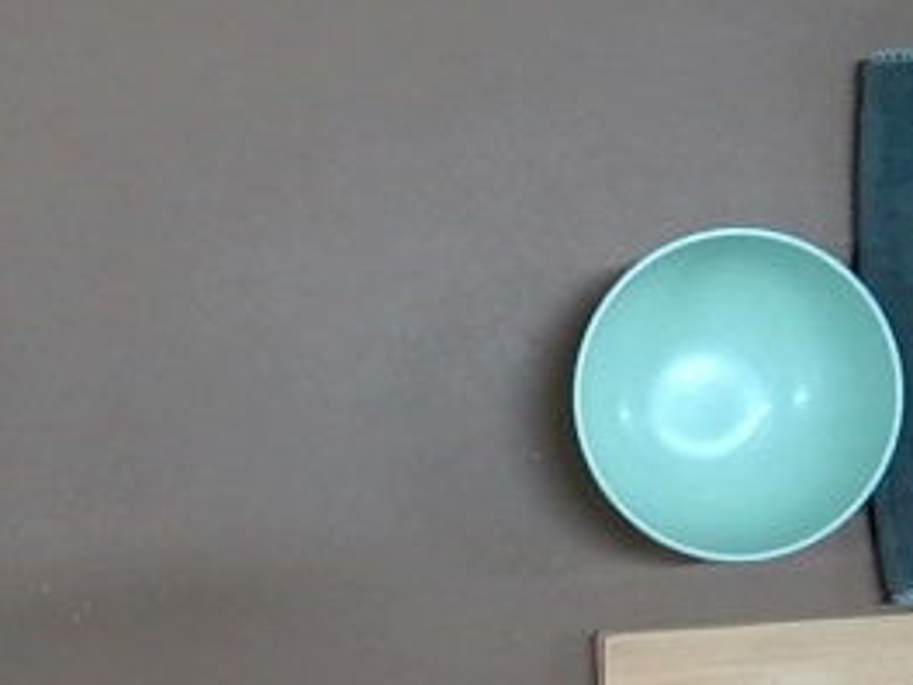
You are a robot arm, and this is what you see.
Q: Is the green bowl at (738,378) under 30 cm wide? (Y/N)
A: Y
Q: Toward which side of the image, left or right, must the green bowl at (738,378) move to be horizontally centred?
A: left
